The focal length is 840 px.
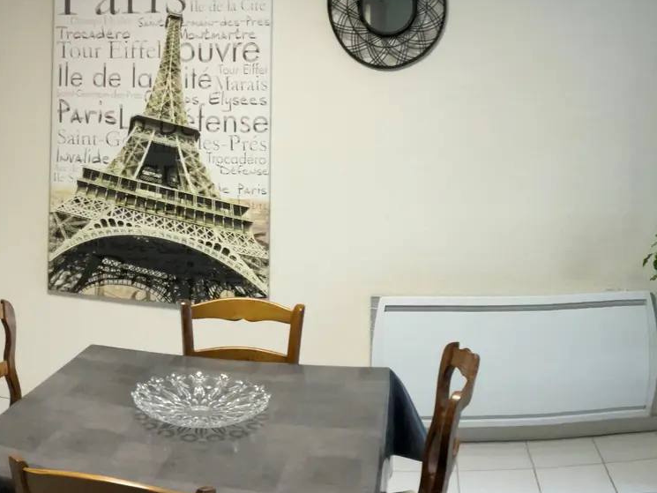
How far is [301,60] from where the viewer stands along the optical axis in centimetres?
339

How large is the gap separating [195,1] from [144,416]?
2.05 meters

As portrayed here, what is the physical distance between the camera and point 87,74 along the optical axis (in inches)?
140

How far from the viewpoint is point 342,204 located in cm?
344

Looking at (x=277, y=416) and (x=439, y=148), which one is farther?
(x=439, y=148)

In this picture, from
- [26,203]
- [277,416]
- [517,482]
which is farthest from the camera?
[26,203]

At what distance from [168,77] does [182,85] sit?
2.7 inches

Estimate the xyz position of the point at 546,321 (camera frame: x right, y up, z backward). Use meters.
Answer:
(0.86, -0.30, -3.35)

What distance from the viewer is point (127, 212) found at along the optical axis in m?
3.57

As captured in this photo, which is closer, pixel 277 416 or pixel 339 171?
pixel 277 416

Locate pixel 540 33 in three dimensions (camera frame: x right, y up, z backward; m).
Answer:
(0.84, 0.85, -3.36)

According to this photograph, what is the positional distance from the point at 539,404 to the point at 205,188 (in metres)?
1.62

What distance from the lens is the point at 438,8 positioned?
333 centimetres

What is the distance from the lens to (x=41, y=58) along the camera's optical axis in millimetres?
3635

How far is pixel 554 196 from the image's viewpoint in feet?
11.3

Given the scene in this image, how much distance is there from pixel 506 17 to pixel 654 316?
1.35 m

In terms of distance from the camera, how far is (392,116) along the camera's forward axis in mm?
3399

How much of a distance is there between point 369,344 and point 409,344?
220 millimetres

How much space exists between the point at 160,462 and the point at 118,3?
237cm

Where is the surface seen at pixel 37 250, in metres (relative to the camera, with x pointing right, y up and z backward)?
(-1.31, -0.02, -3.73)

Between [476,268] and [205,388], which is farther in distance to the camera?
[476,268]

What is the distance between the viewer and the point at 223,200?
3.47m

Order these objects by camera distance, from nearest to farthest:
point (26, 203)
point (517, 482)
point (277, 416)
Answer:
point (277, 416) < point (517, 482) < point (26, 203)
